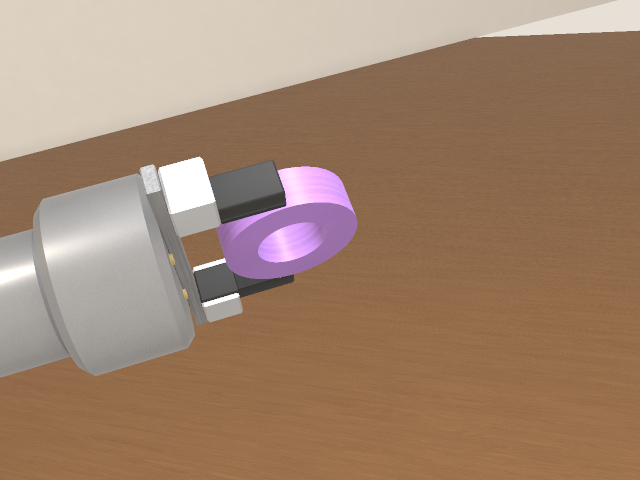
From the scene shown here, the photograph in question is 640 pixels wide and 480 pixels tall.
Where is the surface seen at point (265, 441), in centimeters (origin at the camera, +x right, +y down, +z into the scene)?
(-11.7, 43.1, 170.1)

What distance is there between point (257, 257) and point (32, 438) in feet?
5.426

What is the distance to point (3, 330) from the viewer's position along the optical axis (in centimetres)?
31.6

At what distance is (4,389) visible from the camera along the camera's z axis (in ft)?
6.588

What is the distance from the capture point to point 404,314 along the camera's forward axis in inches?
81.05

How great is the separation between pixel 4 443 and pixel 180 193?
5.643ft

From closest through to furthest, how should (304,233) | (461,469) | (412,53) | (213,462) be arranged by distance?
1. (304,233)
2. (461,469)
3. (213,462)
4. (412,53)

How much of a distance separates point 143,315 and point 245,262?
58 mm

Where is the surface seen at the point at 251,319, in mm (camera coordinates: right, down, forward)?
(-184, 214, 2139)

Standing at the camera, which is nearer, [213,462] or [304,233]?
[304,233]

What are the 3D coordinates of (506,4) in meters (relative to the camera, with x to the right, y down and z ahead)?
(1.030, -1.301, 4.393)

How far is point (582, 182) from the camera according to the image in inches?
102.36

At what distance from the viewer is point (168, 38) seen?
146.32 inches

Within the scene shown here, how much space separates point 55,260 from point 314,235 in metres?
0.117

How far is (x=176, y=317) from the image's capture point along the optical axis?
32.1 centimetres

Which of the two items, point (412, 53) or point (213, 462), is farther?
point (412, 53)

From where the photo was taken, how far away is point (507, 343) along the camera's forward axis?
1.889 metres

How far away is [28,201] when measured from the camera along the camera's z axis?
3132mm

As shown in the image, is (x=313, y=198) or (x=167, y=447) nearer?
(x=313, y=198)

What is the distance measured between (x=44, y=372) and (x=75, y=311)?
187.4cm

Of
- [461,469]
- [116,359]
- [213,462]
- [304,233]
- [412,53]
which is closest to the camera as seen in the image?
[116,359]

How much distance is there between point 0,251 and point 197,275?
3.70 inches

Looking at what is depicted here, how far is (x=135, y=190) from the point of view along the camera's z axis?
0.325m
